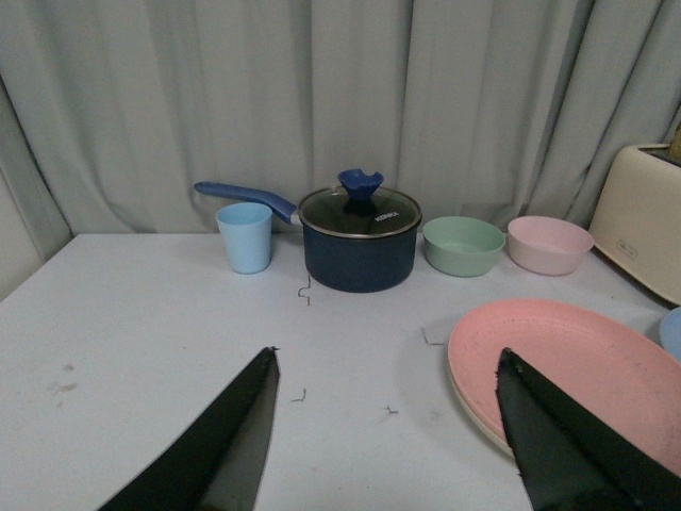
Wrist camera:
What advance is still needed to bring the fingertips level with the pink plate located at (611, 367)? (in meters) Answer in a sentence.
Moving straight along its axis, the tool tip reaches the level of the pink plate located at (611, 367) after 0.242 m.

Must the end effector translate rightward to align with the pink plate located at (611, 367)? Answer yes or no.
yes

